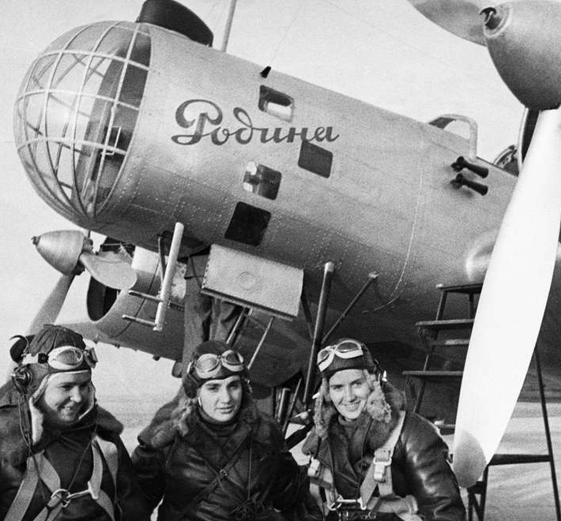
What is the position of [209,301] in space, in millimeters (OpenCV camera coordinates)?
(-574, 337, 5773)

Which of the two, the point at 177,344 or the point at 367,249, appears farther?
the point at 177,344

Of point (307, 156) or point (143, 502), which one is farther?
point (307, 156)

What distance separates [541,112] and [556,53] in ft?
1.47

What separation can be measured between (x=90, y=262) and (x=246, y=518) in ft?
14.3

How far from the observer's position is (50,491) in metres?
2.75

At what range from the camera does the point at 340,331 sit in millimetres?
7220

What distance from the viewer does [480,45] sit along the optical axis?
439cm

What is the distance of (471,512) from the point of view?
4955 mm

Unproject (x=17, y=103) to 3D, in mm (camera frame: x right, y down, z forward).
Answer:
(-2086, -1245, 5671)

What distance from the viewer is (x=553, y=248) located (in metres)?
4.04

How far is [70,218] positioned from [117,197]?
611 mm

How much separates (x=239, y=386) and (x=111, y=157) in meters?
2.61

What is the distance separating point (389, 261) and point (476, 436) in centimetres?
259

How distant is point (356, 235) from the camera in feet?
18.9

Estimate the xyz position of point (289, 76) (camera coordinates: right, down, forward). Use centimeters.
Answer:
(7, -152, 586)

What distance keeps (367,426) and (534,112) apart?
2.91m

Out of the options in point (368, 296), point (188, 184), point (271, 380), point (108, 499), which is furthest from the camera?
point (271, 380)

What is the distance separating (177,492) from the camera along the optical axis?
3.14m

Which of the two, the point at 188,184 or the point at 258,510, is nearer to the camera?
the point at 258,510

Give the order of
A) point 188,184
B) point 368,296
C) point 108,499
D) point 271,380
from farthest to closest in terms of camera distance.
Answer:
point 271,380 → point 368,296 → point 188,184 → point 108,499

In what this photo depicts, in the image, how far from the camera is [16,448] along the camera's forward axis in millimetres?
2749

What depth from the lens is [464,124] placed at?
6.79m
